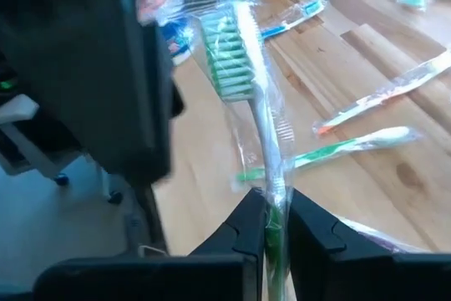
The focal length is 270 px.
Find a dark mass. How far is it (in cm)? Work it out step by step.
Pixel: (78, 84)
Edge pixels: (46, 110), (141, 26)
Span in pixels = √((141 − 46)² + (110 − 26)²) = 127 px
Actual span ≈ 3.4 cm
Distance = focal length × actual span / span in pixels = 270 × 3.4 / 127 = 7.2 cm
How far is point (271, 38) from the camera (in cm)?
41.5
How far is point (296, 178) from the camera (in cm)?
28.9
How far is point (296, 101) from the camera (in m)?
0.343
